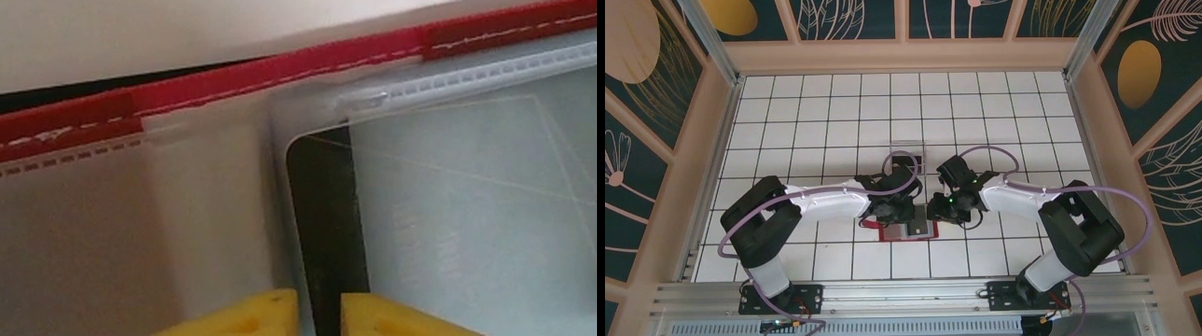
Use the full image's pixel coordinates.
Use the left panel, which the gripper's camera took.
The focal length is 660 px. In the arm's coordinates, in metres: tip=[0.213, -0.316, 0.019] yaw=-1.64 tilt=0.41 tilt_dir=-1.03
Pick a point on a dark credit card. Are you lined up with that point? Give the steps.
Dark credit card: at (316, 197)
Spot straight below the gripper: (306, 302)
Gap right in the picture ≈ 0.002 m
Gap up in the picture ≈ 0.017 m
Picture right, in the arm's axes = (cos(yaw), sin(yaw)) = (cos(-1.64), sin(-1.64)) = (-0.069, -0.998)
Picture up, in the arm's axes = (-sin(yaw), cos(yaw)) = (0.998, -0.069)
Move = gap right · picture right + gap up · picture up = 0.002 · (-0.069, -0.998) + 0.017 · (0.998, -0.069) = (0.017, -0.003) m
Target = tip + move = (0.213, -0.316) + (0.017, -0.003) = (0.230, -0.319) m
Distance to move = √(0.017² + (-0.003)²) = 0.017 m
Lined up (within 0.02 m)? 0.017 < 0.02, so yes
